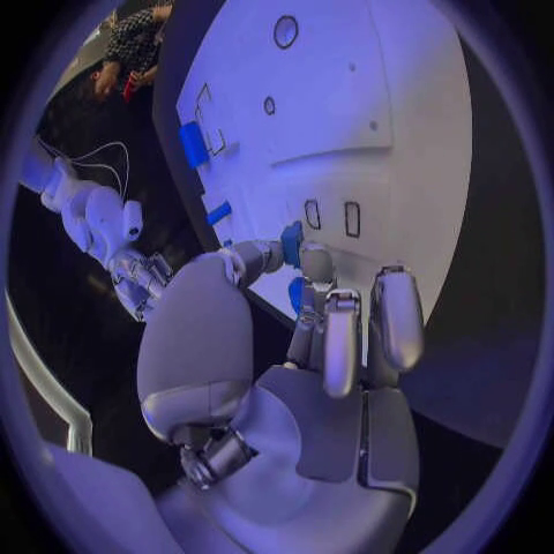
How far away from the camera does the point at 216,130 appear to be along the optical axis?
14.3 cm

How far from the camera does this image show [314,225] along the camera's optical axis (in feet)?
0.461

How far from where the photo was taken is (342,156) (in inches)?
3.74

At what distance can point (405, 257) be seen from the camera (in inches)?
3.80

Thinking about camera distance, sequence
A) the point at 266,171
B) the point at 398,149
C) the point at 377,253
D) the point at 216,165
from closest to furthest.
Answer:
the point at 398,149 < the point at 377,253 < the point at 266,171 < the point at 216,165

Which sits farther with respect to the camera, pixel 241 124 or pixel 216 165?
pixel 216 165

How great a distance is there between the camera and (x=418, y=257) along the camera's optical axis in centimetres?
8.9

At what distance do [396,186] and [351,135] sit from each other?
0.131 ft

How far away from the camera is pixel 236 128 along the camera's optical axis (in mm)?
142

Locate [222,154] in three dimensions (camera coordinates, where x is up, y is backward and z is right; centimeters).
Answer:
(13.8, -18.5, -8.0)

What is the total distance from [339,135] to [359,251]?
0.074 m

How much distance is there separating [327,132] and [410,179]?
2.43 inches

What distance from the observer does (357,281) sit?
145mm

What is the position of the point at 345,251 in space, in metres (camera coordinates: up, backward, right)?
(0.018, -0.130, 0.059)

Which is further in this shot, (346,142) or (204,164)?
(204,164)

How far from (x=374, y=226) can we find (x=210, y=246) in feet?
1.529

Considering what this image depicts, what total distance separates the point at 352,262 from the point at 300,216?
0.202ft

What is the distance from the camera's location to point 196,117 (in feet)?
0.551

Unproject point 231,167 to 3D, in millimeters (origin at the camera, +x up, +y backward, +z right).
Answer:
(117, -186, -65)

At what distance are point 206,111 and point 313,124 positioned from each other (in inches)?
5.72

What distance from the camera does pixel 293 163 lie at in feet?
0.409

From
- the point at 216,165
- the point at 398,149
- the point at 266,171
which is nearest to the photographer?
the point at 398,149

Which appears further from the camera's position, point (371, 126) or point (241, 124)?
point (241, 124)
